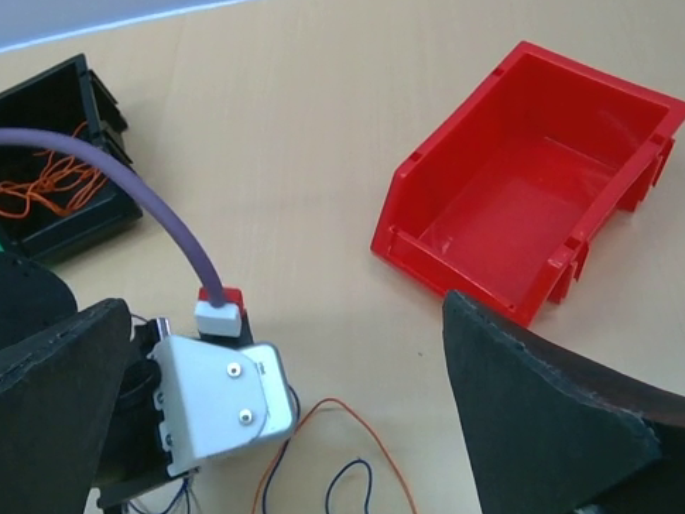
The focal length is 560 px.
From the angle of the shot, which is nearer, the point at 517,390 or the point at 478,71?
the point at 517,390

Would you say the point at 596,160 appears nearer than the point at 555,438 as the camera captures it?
No

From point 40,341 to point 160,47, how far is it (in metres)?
0.592

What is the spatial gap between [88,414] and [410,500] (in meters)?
0.277

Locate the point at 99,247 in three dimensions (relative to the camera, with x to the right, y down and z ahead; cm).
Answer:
(-22.2, -0.8, 49.5)

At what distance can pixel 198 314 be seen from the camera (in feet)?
0.783

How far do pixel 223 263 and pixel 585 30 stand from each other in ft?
1.240

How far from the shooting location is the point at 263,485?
371mm

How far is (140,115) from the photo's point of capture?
1.869 ft

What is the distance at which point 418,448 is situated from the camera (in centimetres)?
36.4

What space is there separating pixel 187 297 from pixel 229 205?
9.0 cm

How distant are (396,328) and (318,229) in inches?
4.22

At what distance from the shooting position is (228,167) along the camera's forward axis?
0.509 meters

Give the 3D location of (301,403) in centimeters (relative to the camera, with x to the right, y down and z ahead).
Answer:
(-2.9, 10.2, 39.3)

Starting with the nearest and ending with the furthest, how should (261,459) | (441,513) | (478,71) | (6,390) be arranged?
(6,390) < (441,513) < (261,459) < (478,71)

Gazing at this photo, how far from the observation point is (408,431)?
370mm

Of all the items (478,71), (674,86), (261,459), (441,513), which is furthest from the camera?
(478,71)

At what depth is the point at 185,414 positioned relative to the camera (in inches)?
9.08

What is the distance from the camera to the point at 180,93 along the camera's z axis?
57.3 centimetres

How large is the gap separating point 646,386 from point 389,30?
0.523 metres

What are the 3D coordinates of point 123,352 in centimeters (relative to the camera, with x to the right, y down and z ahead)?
(-5.6, 2.5, 14.1)

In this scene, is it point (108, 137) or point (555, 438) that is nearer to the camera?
point (555, 438)

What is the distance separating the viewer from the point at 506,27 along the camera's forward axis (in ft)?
1.709
